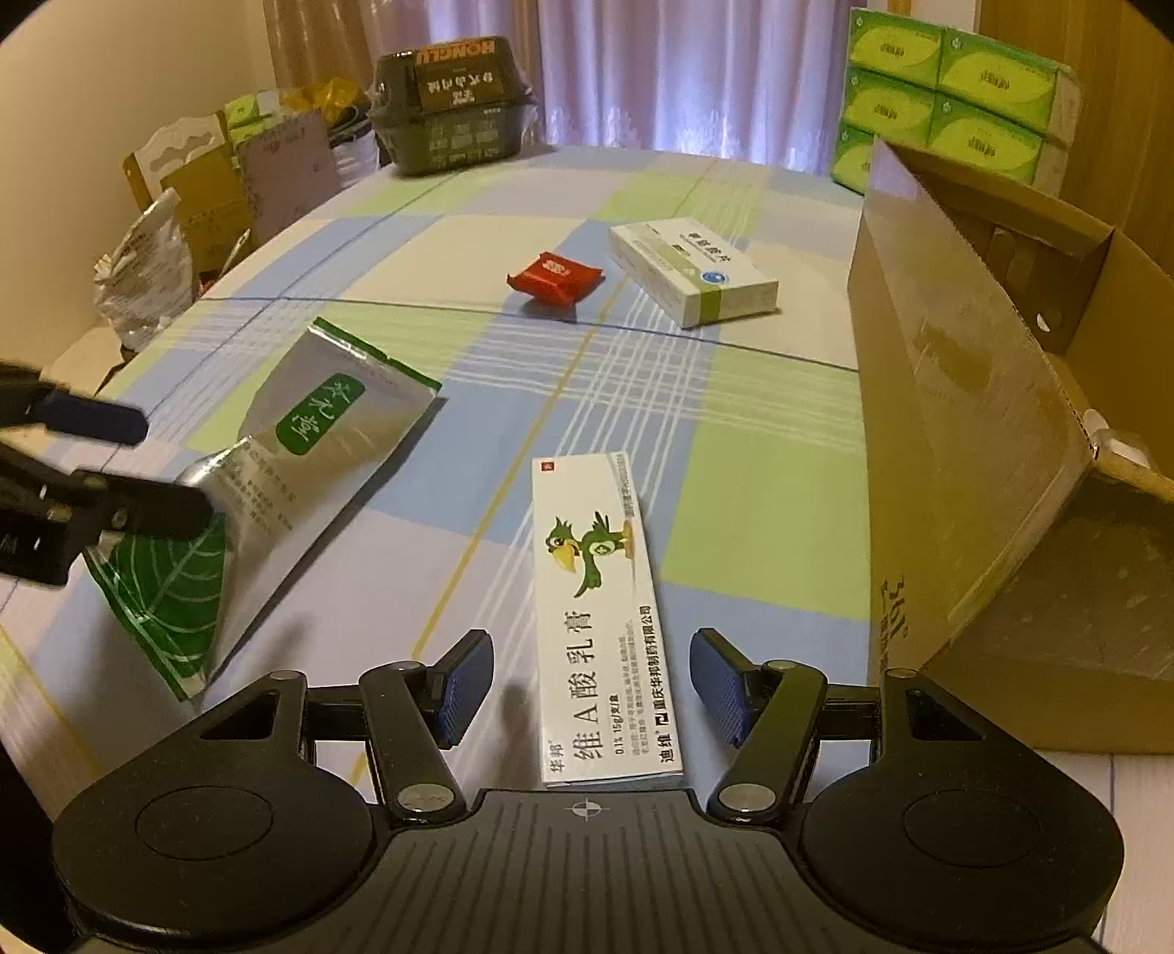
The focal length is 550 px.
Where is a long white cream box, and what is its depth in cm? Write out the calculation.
Pixel: (599, 587)
Edge pixels: (535, 622), (659, 616)
Size in the image = sqrt((659 - 535)**2 + (622 - 616)**2) = 124 px
True size ~ 3.4 cm
Depth = focal length * true size / size in the image = 550 * 3.4 / 124 = 15.1 cm
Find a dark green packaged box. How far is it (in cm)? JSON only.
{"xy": [451, 102], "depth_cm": 49.8}
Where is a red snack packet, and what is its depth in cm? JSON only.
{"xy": [555, 277], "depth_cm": 33.2}
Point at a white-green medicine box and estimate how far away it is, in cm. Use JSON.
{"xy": [694, 271], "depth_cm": 32.3}
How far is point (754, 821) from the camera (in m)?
0.053
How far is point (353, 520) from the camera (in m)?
0.233
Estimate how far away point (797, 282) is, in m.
0.364
